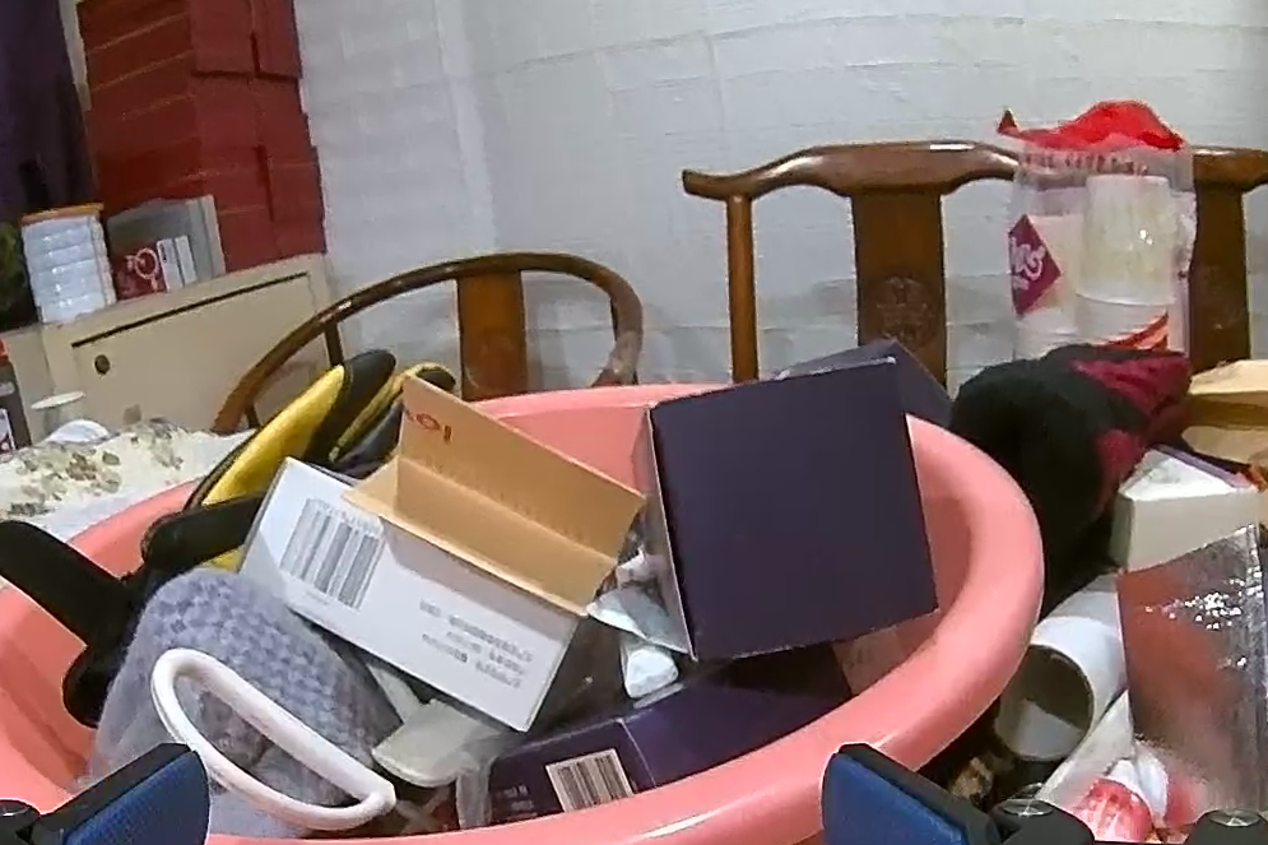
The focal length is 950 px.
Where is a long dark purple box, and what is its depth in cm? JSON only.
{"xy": [785, 510], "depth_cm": 18.9}
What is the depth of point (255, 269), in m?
1.521
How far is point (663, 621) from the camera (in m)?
0.235
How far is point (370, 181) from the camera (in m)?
1.704
